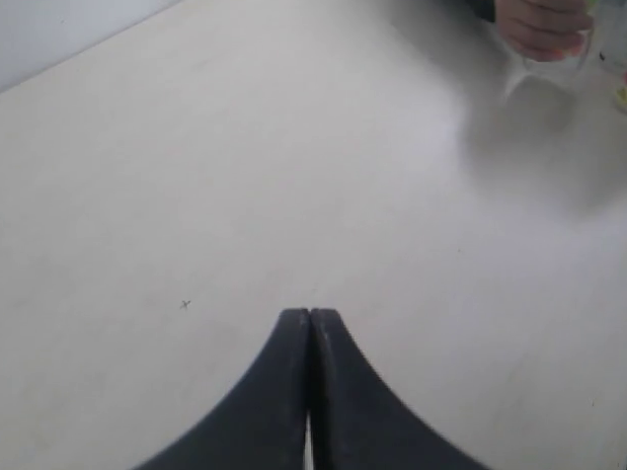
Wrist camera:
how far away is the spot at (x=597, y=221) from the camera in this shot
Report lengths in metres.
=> 0.464 metres
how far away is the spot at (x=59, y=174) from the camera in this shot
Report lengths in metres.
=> 0.498 metres
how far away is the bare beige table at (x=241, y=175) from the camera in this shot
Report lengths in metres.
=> 0.499 metres
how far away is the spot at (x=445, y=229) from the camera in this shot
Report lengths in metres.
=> 0.459 metres
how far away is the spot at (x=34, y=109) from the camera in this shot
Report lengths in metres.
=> 0.559 metres
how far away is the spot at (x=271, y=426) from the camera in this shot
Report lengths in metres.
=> 0.071 metres
